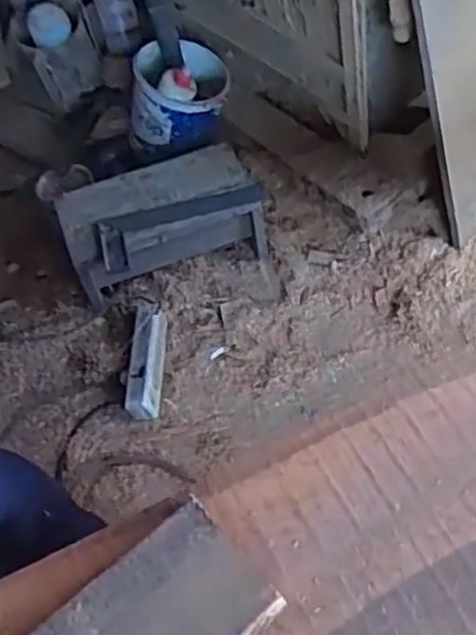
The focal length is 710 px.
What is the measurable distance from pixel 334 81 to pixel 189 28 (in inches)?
18.82

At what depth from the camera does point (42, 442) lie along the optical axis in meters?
1.322

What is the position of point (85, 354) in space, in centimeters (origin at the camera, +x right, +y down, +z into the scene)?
(-29.6, 7.4, 141.1)

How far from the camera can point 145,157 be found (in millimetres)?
1610

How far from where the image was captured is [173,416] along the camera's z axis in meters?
1.307

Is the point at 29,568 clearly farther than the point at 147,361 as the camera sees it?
No

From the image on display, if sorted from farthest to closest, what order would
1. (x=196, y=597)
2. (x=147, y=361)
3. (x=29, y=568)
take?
(x=147, y=361), (x=29, y=568), (x=196, y=597)

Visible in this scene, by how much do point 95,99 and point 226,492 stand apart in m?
1.406

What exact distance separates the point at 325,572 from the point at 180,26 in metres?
1.365

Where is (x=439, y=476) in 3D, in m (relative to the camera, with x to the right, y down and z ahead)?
(0.184, 0.145, 0.626)

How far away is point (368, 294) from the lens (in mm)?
1395

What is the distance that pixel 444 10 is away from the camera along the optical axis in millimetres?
1135

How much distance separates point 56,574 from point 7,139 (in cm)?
151.6

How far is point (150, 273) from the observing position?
1472 mm

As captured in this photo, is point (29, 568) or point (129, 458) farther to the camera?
point (129, 458)

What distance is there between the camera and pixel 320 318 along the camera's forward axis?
1399 millimetres

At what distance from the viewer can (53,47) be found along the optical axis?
1.745 metres

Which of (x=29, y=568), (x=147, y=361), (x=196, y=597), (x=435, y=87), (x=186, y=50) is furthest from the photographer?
(x=186, y=50)

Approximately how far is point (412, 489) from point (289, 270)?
881 mm

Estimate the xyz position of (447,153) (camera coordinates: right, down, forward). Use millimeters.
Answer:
(399, -311, 1322)

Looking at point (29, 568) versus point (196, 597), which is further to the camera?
point (29, 568)

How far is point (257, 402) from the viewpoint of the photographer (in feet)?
4.236

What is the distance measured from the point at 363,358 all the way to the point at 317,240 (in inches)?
12.32
